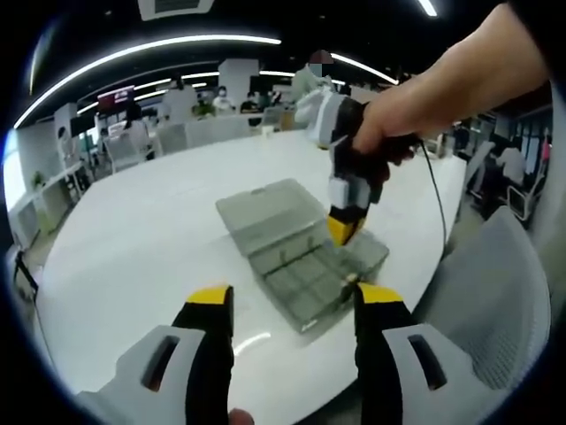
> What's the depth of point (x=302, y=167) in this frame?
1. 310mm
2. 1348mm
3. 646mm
3
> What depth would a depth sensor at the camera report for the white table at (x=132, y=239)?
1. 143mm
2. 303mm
2
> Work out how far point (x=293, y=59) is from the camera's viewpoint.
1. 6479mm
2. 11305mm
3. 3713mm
3
